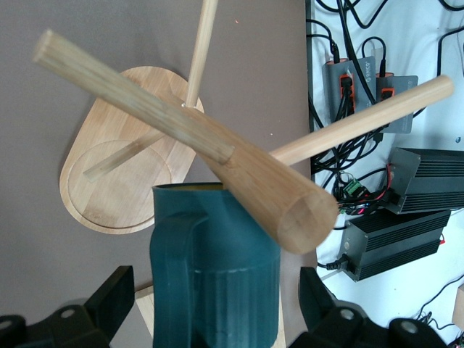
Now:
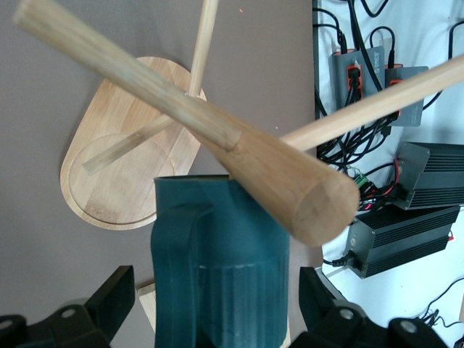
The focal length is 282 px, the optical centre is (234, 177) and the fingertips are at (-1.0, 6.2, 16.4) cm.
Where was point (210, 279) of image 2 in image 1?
[205, 283]
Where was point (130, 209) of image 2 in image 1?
[127, 213]
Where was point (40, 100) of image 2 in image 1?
[41, 108]
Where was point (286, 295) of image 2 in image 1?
[277, 298]
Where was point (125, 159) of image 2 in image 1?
[123, 166]
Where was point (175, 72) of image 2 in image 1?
[172, 81]
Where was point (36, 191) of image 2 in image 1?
[36, 196]
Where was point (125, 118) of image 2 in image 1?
[123, 125]
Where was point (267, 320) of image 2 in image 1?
[258, 322]
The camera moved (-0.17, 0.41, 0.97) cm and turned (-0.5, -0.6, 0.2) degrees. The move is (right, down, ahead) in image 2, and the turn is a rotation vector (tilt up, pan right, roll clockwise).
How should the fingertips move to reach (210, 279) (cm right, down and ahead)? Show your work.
Match in image 1: (205, 283)
Lens distortion: small
With the camera's turn undone = (205, 283) rotated by (0.5, 0.6, -0.2) degrees = (208, 280)
Shift in x = 208 - 210 = -2 px, too small to triangulate
Depth ≈ 13.2 cm
Right of the camera = (x - centre x) × depth / focal length = (210 - 234) × 13.2 / 282 = -1.1 cm
Down from the camera = (y - centre y) × depth / focal length = (279 - 177) × 13.2 / 282 = 4.8 cm
From the fingertips = (right, down, depth) - fingertips = (-1.1, 4.8, 13.2) - (-1.0, 6.2, 16.4) = (-0.1, -1.4, -3.2) cm
Would the fingertips close on that exact spot? maybe
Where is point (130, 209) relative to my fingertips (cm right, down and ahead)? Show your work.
Match in image 1: (127, 213)
Lens distortion: small
With the camera's turn undone = (127, 213) rotated by (0.5, 0.6, -0.2) degrees = (131, 211)
Shift in y = 211 - 209 = 2 px, too small to triangulate
Depth ≈ 35.8 cm
Right of the camera = (x - centre x) × depth / focal length = (130 - 234) × 35.8 / 282 = -13.2 cm
Down from the camera = (y - centre y) × depth / focal length = (209 - 177) × 35.8 / 282 = 4.1 cm
From the fingertips = (right, down, depth) - fingertips = (-13.2, 4.1, 35.8) - (-1.0, 6.2, 16.4) = (-12.2, -2.1, 19.4) cm
Would the fingertips close on that exact spot? no
